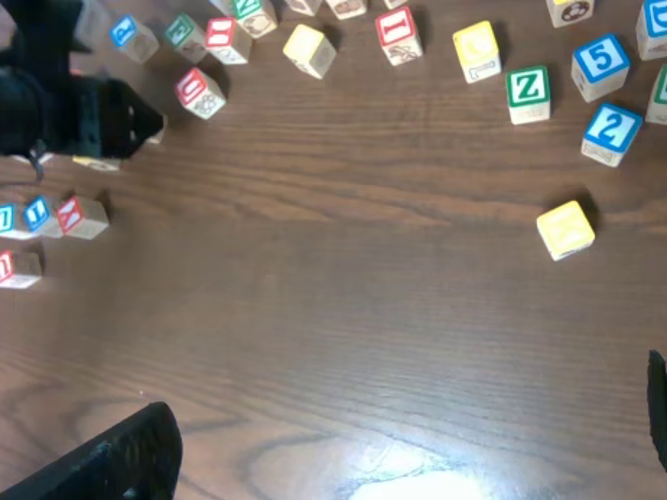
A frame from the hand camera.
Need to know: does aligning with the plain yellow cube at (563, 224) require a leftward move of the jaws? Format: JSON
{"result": false}

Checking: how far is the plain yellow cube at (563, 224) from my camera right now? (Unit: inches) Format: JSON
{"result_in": 12.8}

